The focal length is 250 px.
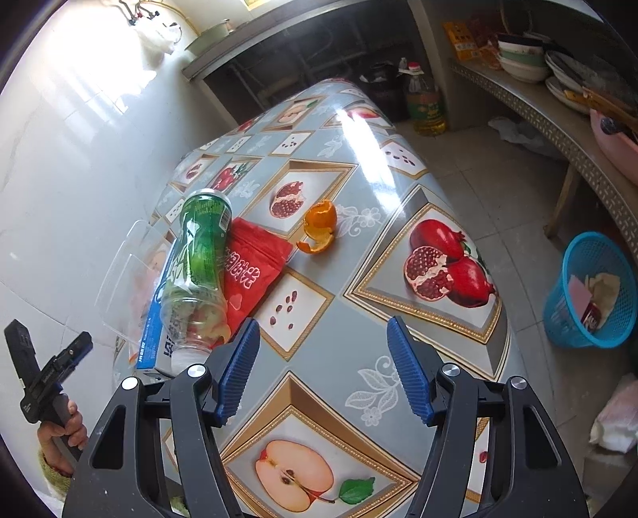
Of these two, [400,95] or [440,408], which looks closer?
[440,408]

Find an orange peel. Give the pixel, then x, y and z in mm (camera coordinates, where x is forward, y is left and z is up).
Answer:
[319,231], at (219, 5, 27)

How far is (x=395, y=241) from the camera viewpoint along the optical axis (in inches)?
7.52

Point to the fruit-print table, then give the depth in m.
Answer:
[359,339], 0.167 m

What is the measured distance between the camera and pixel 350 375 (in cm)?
15.7

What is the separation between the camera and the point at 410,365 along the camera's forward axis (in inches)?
3.23

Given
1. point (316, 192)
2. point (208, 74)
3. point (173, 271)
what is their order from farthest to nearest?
point (208, 74) > point (316, 192) > point (173, 271)

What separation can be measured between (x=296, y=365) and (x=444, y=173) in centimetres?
86.5

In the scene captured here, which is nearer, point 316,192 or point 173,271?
point 173,271

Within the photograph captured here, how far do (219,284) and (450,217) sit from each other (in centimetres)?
22.4

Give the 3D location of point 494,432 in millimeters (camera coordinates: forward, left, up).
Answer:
(53, -58, -58)

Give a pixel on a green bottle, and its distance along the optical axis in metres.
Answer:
[199, 255], 0.220 metres

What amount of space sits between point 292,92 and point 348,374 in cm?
160.6

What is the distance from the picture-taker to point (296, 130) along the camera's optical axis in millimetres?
394

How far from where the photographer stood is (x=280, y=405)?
0.167 metres

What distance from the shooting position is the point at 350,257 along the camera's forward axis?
20.6cm

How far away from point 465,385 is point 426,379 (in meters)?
0.014

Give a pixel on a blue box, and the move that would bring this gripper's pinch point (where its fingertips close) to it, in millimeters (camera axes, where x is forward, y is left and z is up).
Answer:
(154,339), offset (74, 181, -45)

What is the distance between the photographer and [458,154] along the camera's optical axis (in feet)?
2.618

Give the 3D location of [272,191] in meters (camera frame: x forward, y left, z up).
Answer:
(0.319, 0.072, 0.096)

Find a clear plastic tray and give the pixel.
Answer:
(128, 271)

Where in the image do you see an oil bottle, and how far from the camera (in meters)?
[425, 102], 0.777 meters

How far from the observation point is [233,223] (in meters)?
0.306
